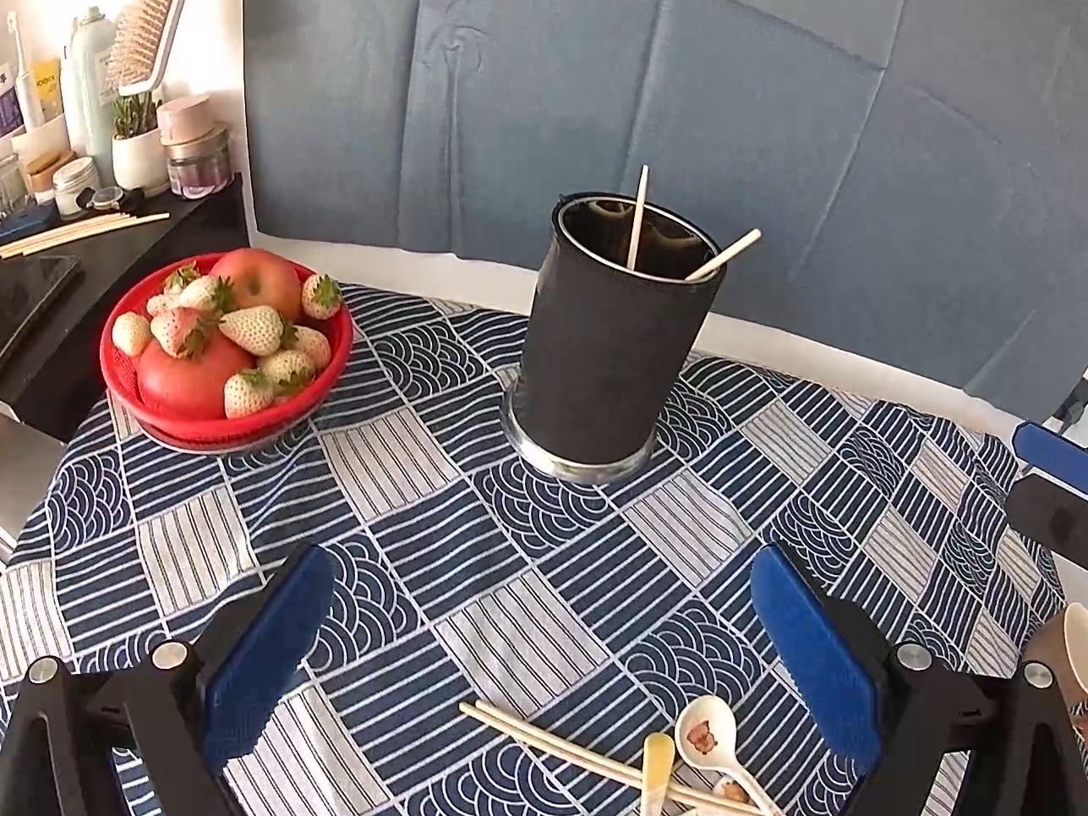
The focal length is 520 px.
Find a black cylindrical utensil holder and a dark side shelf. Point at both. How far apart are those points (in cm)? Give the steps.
Black cylindrical utensil holder: at (609, 349), depth ≈ 28.2 cm
Dark side shelf: at (101, 261), depth ≈ 32.9 cm
Gap across the image ≈ 43.8 cm
Depth gap = 32.9 - 28.2 = 4.7 cm
Distance = √(gap across the image² + depth gap²) = √(43.8² + 4.7²) = 44.1 cm
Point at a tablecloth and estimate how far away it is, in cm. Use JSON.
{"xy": [500, 569], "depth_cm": 29.8}
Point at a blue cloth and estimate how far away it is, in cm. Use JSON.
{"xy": [711, 62], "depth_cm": 33.9}
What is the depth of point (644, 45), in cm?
33.9
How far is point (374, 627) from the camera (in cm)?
25.7
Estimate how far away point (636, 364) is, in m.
0.289
